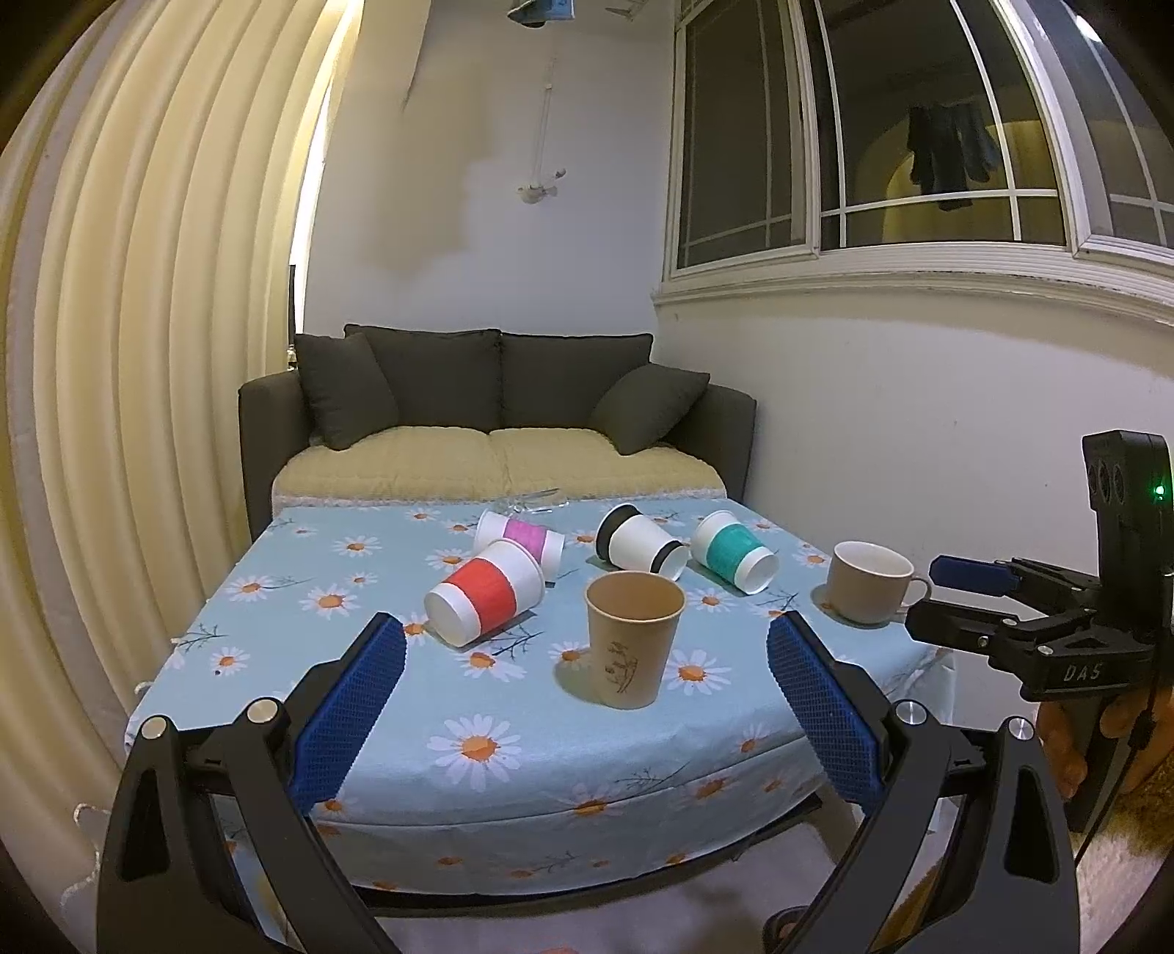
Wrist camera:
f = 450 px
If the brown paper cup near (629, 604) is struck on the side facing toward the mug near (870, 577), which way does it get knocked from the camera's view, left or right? left
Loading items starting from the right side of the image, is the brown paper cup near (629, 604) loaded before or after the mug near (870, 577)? after
